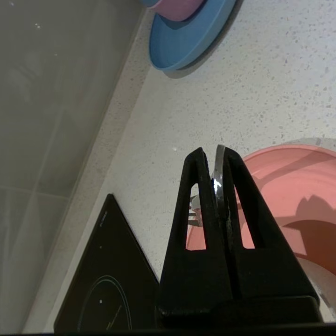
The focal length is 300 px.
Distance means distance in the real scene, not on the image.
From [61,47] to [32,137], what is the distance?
0.15m

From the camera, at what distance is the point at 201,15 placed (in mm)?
401

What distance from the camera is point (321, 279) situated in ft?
0.61

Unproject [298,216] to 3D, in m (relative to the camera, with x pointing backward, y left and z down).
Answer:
(-0.212, -0.093, 0.035)

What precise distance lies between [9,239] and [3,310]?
17.4 centimetres

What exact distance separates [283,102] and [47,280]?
1.934 feet

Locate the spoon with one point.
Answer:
(219, 175)

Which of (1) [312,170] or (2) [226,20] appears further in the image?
(2) [226,20]

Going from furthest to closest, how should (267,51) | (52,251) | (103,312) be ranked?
(52,251) > (103,312) > (267,51)

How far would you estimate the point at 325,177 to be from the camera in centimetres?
19.7

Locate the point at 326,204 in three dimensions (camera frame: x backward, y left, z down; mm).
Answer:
(-195, -106, 24)

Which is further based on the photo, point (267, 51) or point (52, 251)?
point (52, 251)

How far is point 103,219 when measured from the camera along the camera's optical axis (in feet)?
1.73

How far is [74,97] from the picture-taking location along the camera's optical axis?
1.696ft

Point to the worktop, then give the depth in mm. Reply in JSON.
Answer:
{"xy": [309, 70], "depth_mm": 247}

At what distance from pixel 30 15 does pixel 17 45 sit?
0.05 m

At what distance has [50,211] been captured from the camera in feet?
1.92

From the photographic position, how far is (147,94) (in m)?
0.50

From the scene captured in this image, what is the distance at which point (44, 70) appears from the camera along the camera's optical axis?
0.48 m
